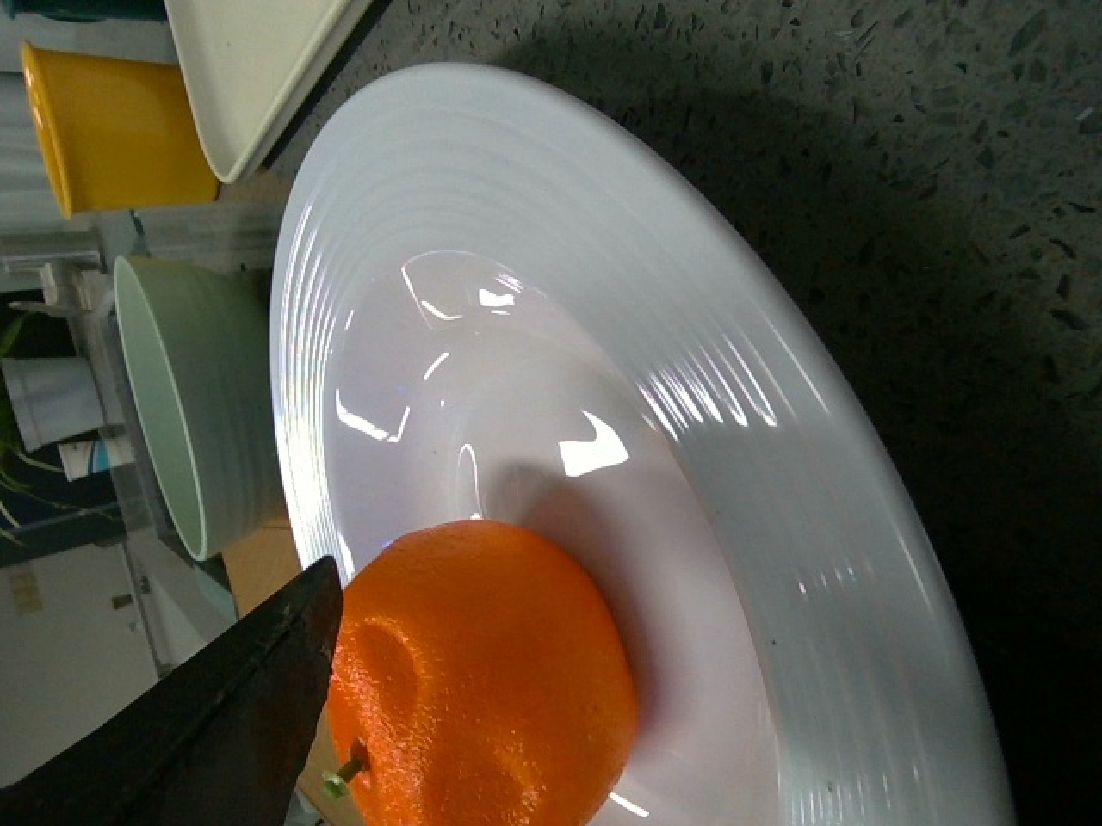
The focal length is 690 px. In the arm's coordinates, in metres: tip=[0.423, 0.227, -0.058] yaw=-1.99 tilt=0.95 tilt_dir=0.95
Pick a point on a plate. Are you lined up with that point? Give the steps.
Plate: pixel (526, 331)
Where the gripper would land if lowered straight down: (745, 517)
Offset right in the picture ≈ -0.054 m
Offset up in the picture ≈ 0.023 m
Picture right, in the arm's axes = (cos(yaw), sin(yaw)) = (cos(-1.99), sin(-1.99)) = (-0.407, -0.913)
Picture up, in the arm's axes = (-sin(yaw), cos(yaw)) = (0.913, -0.407)
Move = offset right × picture right + offset up × picture up = -0.054 × (-0.407, -0.913) + 0.023 × (0.913, -0.407) = (0.043, 0.040) m
Target = tip + move = (0.423, 0.227) + (0.043, 0.040) = (0.466, 0.267) m
Length of the move = √(0.043² + 0.040²) = 0.059 m
Lined up (within 0.02 m)? 0.059 ≥ 0.02, so no
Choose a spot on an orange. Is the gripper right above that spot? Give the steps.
Orange: pixel (484, 706)
Where the gripper would land if lowered straight down: (745, 517)
Offset right in the picture ≈ -0.019 m
Offset up in the picture ≈ -0.034 m
Picture right, in the arm's axes = (cos(yaw), sin(yaw)) = (cos(-1.99), sin(-1.99)) = (-0.407, -0.913)
Picture up, in the arm's axes = (-sin(yaw), cos(yaw)) = (0.913, -0.407)
Move = offset right × picture right + offset up × picture up = -0.019 × (-0.407, -0.913) + (-0.034) × (0.913, -0.407) = (-0.023, 0.031) m
Target = tip + move = (0.423, 0.227) + (-0.023, 0.031) = (0.400, 0.258) m
Length of the move = √((-0.023)² + 0.031²) = 0.039 m
Lined up (within 0.02 m)? 0.039 ≥ 0.02, so no
